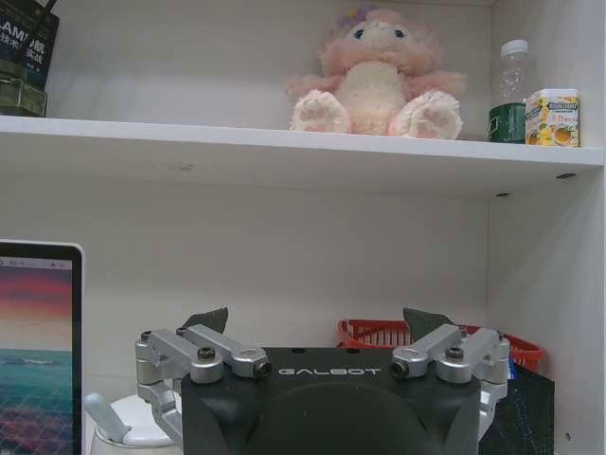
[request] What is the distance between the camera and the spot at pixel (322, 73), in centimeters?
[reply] roughly 63.5 centimeters
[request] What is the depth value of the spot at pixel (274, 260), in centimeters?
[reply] roughly 61.6 centimeters
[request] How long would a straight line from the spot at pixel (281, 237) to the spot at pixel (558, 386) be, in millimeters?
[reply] roughly 421 millimeters
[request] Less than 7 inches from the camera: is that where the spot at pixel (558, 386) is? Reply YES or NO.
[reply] NO
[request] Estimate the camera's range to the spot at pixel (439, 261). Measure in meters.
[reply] roughly 0.616 meters
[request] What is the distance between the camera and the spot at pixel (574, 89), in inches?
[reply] roughly 16.7 inches
